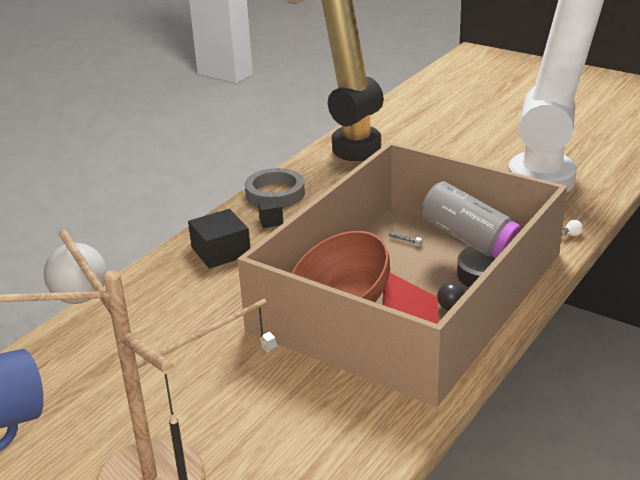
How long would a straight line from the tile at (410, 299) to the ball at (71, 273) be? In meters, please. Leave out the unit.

0.48

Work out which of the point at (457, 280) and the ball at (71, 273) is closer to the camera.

ball at (71, 273)

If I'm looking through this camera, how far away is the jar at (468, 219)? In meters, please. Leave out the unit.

1.34

